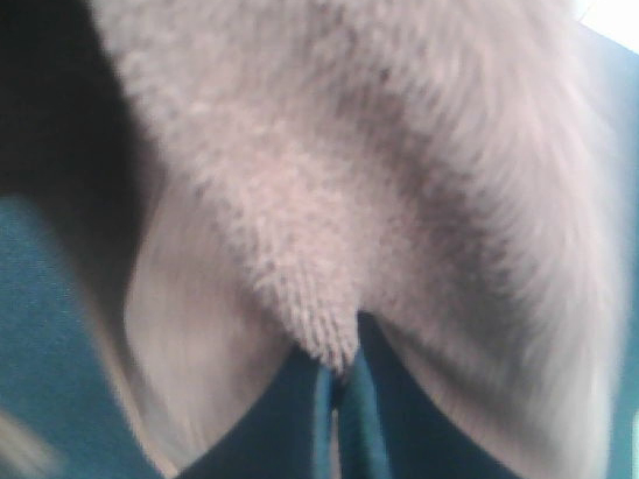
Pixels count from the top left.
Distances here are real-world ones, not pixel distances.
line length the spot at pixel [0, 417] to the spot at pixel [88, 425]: 4 cm.
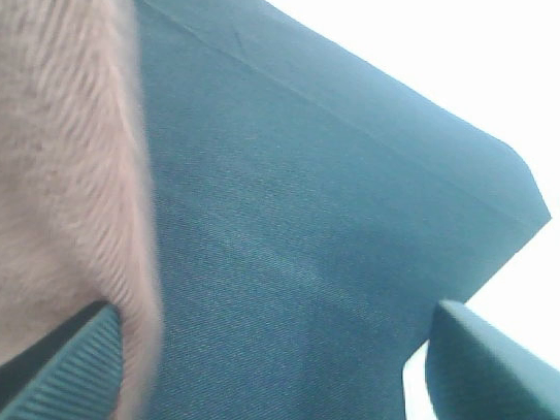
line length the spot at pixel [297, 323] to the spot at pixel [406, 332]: 10 cm.
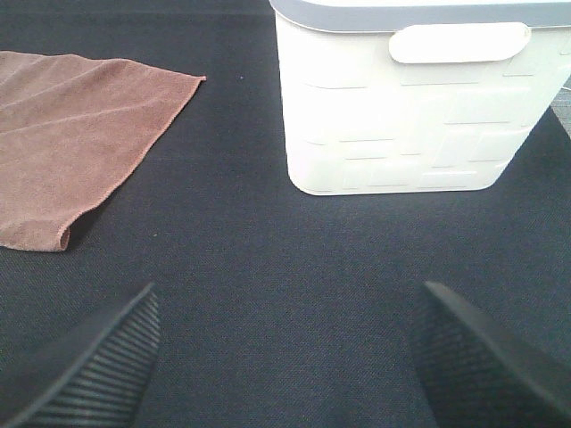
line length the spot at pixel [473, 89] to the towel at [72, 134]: 38 cm.
